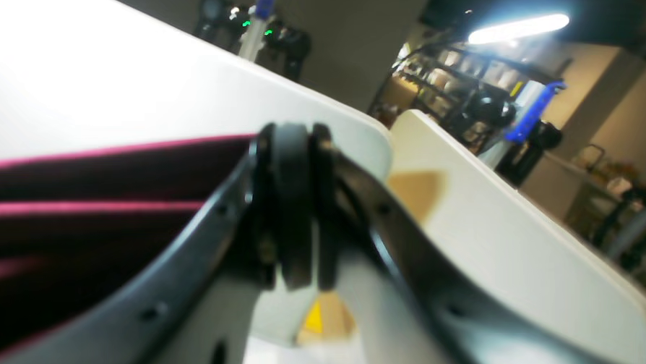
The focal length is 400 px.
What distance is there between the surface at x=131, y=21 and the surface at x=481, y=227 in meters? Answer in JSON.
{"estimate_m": 0.570}
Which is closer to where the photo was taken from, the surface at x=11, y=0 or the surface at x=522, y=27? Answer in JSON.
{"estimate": "surface at x=11, y=0"}
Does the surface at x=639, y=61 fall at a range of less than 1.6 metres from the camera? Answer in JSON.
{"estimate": false}
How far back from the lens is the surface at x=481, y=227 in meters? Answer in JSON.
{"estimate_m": 0.590}
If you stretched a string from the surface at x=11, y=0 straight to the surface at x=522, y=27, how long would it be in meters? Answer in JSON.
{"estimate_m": 1.174}
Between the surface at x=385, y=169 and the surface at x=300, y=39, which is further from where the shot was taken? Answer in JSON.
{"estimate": "surface at x=300, y=39"}
